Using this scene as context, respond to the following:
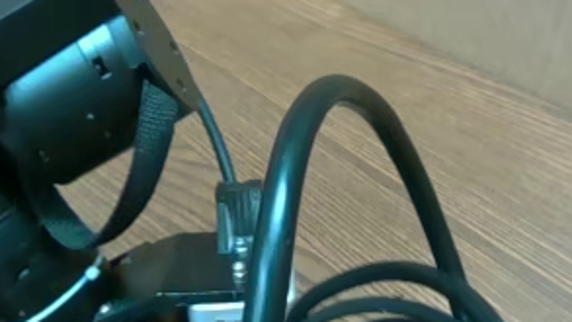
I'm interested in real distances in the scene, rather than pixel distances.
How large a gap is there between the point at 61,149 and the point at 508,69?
0.455 metres

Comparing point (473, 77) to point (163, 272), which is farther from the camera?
point (473, 77)

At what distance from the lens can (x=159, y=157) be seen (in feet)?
0.699

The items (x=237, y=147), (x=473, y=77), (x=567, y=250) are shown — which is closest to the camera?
(x=567, y=250)

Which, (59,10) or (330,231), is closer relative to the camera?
(59,10)

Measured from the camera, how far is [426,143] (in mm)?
517

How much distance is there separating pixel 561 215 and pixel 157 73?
13.60 inches

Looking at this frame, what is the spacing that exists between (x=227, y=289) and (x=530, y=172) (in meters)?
0.326

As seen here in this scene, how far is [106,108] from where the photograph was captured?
8.06 inches

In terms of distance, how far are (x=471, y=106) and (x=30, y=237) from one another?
416 millimetres

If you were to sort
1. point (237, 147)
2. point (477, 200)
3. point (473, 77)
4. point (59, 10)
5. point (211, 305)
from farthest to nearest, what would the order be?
point (473, 77)
point (237, 147)
point (477, 200)
point (211, 305)
point (59, 10)

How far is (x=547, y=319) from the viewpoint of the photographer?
384 mm

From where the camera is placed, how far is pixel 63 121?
20.4 cm

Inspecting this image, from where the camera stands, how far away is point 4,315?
0.739 ft

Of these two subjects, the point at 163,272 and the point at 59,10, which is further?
the point at 163,272

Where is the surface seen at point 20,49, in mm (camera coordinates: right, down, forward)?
(-82, -34, 196)

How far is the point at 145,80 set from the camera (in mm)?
204

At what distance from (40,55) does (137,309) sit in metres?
0.099

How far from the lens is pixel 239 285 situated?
0.235 m

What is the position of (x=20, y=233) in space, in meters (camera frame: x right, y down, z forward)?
(-0.097, 0.026, 0.225)

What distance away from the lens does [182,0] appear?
0.736m

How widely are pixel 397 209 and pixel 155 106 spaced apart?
28.7cm

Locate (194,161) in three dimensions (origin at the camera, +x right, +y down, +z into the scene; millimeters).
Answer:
(-75, 1, 517)
